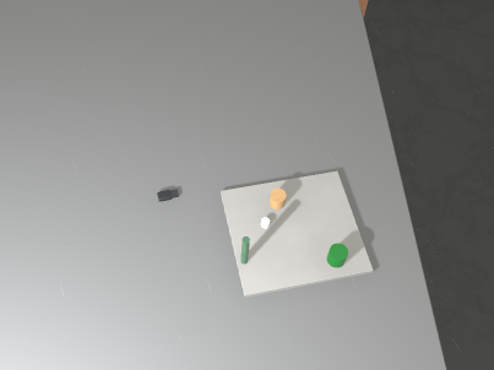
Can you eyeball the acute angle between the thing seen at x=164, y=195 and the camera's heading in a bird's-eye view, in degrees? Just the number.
71
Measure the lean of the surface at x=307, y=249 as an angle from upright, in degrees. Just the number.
90
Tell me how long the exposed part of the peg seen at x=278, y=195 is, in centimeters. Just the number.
2
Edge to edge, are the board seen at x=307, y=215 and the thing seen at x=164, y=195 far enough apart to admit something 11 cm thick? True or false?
false
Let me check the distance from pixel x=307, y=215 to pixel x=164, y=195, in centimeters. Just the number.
22
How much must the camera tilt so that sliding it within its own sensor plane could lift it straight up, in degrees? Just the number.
59
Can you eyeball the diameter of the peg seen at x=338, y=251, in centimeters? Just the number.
3
